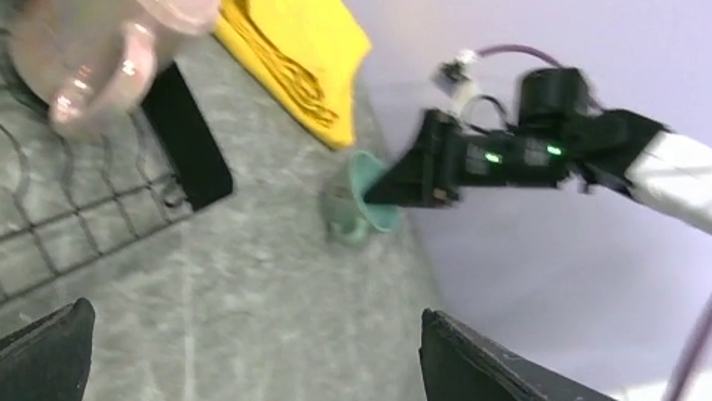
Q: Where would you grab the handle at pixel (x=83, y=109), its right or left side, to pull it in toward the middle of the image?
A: Right.
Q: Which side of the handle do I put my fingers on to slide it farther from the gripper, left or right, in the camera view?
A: Right.
